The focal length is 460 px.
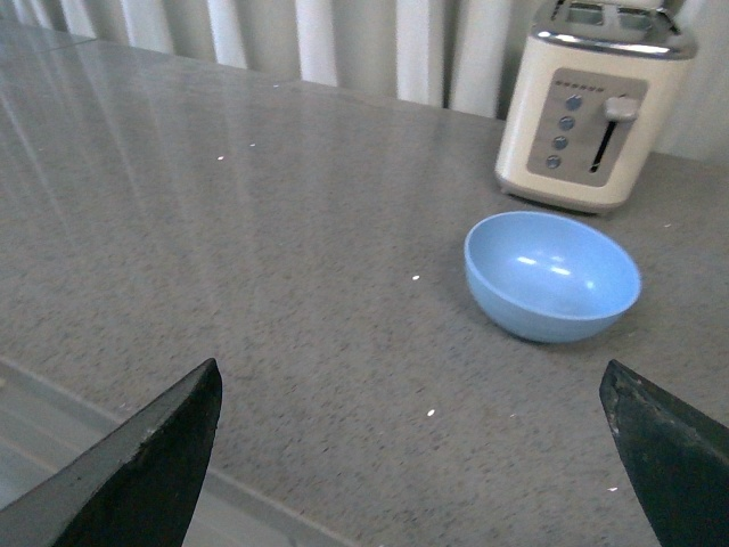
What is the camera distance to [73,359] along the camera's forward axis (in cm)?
33.3

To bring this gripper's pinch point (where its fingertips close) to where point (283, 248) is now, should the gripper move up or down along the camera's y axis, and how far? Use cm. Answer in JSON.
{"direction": "up", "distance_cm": 5.2}

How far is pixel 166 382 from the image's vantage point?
1.053 ft

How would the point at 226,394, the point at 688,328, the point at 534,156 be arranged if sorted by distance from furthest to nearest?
the point at 534,156 > the point at 688,328 > the point at 226,394

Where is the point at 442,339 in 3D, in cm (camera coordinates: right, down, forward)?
(6.3, 4.7, 36.6)

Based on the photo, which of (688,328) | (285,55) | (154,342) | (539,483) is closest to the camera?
(539,483)

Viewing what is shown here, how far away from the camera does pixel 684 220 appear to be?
530 mm

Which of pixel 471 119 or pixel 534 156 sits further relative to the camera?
pixel 471 119

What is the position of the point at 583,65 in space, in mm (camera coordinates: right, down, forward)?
(206, -200, 421)

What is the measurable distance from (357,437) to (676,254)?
400mm

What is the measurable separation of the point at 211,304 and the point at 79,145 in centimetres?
40.4

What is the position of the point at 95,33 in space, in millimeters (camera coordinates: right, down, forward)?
(-603, -553, 1010)

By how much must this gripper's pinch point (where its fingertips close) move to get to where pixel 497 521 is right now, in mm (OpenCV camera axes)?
(67, 116, 155)

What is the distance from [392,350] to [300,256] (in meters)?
0.14

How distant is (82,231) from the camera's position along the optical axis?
0.46m

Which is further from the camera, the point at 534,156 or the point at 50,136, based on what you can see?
the point at 50,136

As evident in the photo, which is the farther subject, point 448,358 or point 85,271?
point 85,271

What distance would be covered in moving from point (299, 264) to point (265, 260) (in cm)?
3.2

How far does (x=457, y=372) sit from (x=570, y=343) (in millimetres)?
104

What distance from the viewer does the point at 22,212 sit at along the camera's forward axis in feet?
1.58

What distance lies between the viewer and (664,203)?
55.9cm

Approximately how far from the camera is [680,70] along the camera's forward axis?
0.41 meters

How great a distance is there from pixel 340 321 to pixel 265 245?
0.13 meters

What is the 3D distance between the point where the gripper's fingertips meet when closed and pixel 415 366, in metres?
0.25

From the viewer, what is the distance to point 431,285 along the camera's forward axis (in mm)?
417

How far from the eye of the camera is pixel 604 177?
47.4cm

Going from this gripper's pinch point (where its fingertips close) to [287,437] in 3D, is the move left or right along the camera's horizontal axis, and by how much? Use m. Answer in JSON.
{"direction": "left", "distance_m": 0.058}
